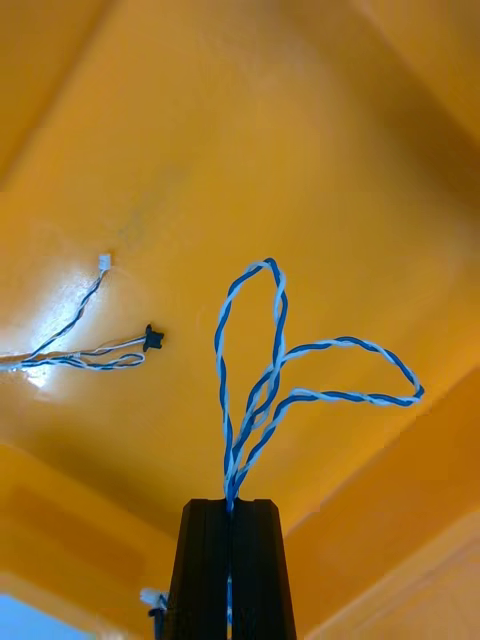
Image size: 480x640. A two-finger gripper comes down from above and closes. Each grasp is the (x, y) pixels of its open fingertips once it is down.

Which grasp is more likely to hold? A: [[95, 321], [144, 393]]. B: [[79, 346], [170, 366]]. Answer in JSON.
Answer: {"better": "A", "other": "slips"}

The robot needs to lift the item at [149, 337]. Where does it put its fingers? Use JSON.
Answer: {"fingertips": [[106, 315], [142, 394]]}

